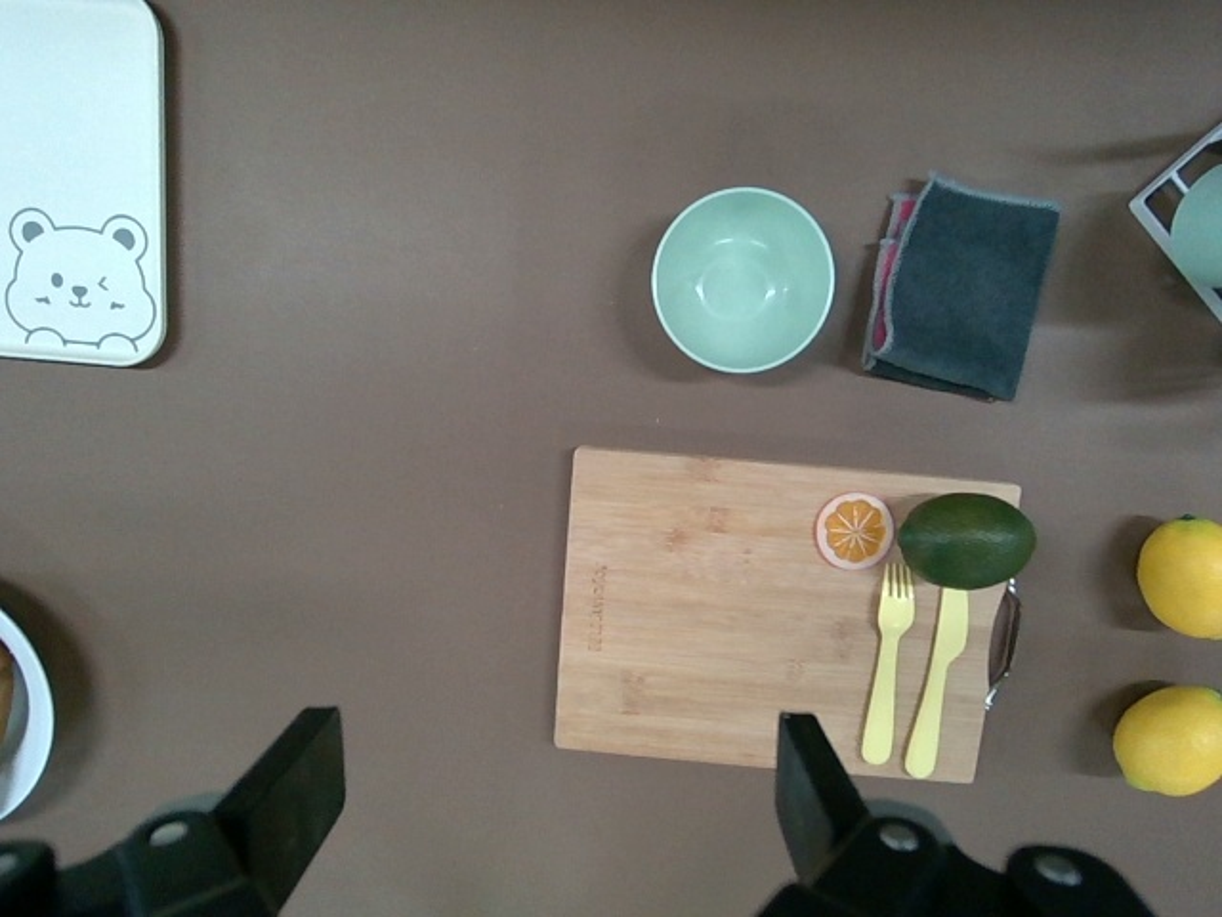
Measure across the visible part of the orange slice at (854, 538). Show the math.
Physical span ≈ 5.6 cm
Edge pixels: (854, 493), (854, 568)
Span in the image = 568 - 493 = 75 px
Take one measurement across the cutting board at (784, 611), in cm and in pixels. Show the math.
Physical span ≈ 23.7 cm
Edge pixels: (772, 765), (797, 467)
Span in the image = √((797 - 772)² + (765 - 467)²) = 299 px
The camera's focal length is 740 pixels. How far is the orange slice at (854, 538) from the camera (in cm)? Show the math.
Distance = focal length × physical span / span in the image = 740 × 5.6 / 75 = 55.3 cm
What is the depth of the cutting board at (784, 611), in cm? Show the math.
Distance = focal length × physical span / span in the image = 740 × 23.7 / 299 = 58.7 cm
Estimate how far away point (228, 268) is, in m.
0.558
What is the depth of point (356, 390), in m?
0.565
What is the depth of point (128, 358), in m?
0.563
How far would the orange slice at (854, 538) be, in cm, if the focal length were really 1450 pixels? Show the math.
Distance = focal length × physical span / span in the image = 1450 × 5.6 / 75 = 108.3 cm
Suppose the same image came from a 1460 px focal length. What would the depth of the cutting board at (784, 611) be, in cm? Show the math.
Distance = focal length × physical span / span in the image = 1460 × 23.7 / 299 = 115.7 cm
